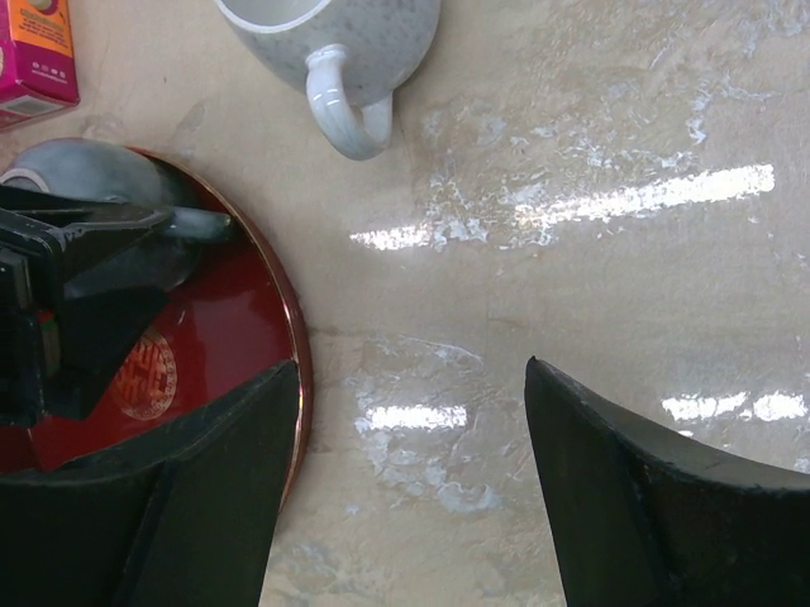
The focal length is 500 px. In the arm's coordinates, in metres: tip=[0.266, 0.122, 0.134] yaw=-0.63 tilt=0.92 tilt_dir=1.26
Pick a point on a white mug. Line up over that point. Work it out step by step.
White mug: pixel (344, 51)
Going straight down, the gripper lands at: (501, 341)
Offset right in the image: about -0.049 m
Offset up in the image: about 0.125 m
Image right, in the arm's axes = (cos(yaw), sin(yaw)) = (cos(-0.63), sin(-0.63)) = (0.808, -0.589)
Image up, in the arm's axes = (-sin(yaw), cos(yaw)) = (0.589, 0.808)
Move = offset right * image right + offset up * image up = -0.049 * (0.808, -0.589) + 0.125 * (0.589, 0.808) = (0.034, 0.130) m
Target = tip + move = (0.266, 0.122) + (0.034, 0.130) = (0.300, 0.252) m
Distance to move = sqrt(0.034^2 + 0.130^2) = 0.134 m
Lined up already (within 0.02 m)? 0.134 >= 0.02, so no
